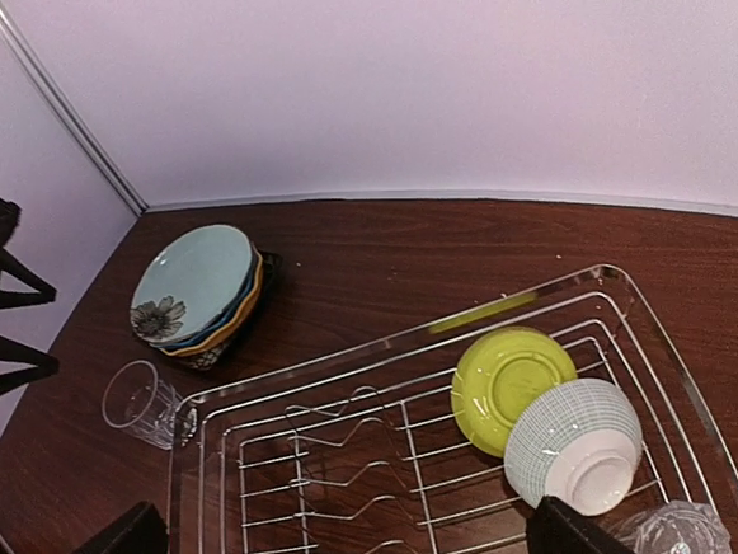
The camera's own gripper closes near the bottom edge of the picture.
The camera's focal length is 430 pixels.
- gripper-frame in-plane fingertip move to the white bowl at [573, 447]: right 148 millimeters / down 96 millimeters
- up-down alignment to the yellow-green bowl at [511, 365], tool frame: down 78 millimeters
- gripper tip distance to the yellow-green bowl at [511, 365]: 246 millimeters
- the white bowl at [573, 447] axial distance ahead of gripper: 121 millimeters
